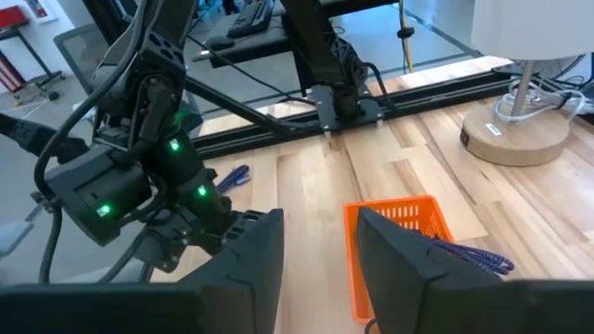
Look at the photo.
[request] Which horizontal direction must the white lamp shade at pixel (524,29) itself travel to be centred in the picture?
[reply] Left
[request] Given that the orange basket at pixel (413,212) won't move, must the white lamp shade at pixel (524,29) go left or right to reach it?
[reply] Left
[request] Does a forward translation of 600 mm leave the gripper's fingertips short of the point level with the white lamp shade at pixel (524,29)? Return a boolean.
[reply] False
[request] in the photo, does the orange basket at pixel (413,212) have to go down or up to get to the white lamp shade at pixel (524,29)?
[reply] Up
